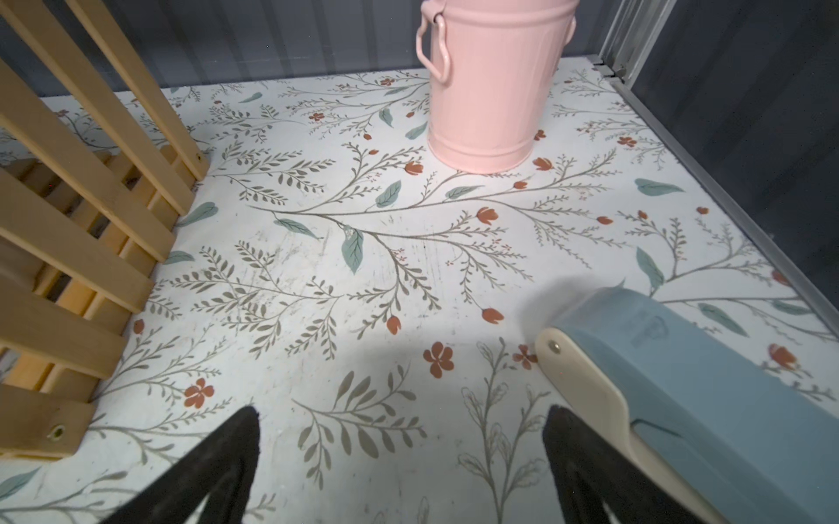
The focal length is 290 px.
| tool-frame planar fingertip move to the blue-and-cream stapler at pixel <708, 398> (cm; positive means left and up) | (-10.3, +0.2) |
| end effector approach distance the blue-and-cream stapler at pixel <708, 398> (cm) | 0.9 |
